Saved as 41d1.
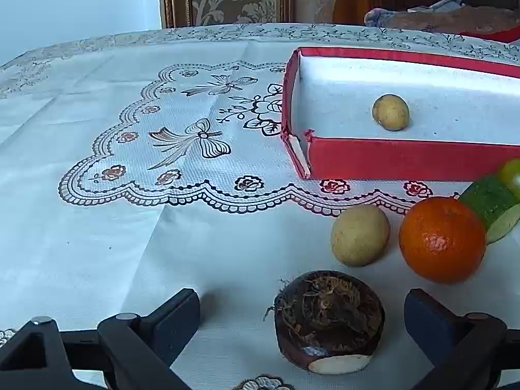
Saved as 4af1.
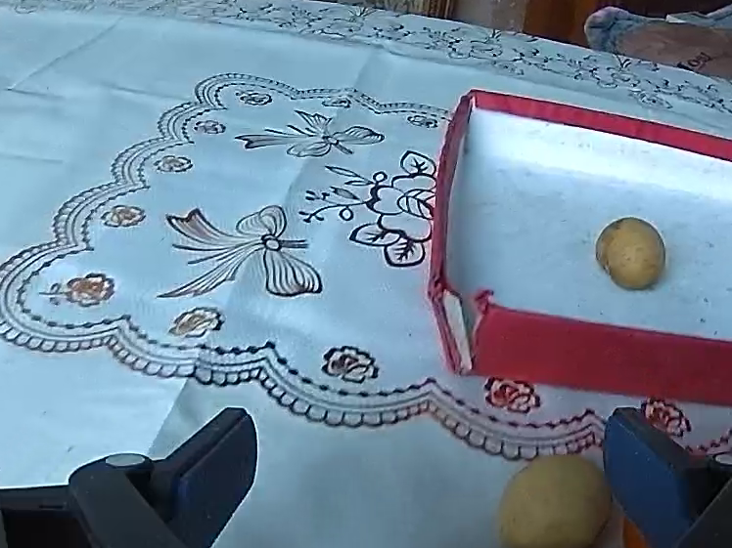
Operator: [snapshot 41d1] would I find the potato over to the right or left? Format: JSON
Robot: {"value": "right"}
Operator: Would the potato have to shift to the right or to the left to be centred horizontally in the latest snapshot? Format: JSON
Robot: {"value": "left"}
